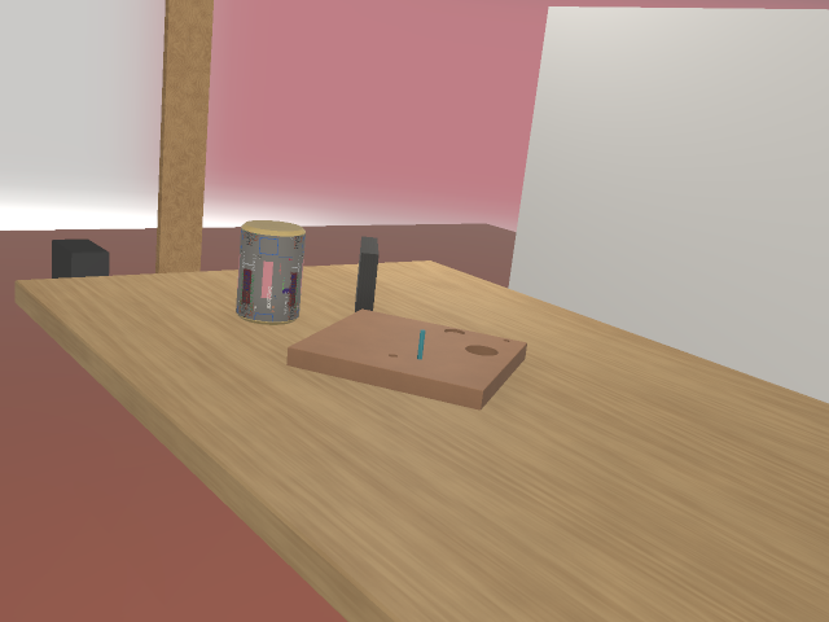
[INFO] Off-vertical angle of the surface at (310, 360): 0°
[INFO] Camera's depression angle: 15°
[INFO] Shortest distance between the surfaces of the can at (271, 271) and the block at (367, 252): 0.067 m
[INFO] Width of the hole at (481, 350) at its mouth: 0.036 m
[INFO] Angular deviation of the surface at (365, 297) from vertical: 0°
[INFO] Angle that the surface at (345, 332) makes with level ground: 0°
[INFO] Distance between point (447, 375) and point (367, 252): 0.258 m
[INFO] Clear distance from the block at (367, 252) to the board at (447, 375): 0.009 m
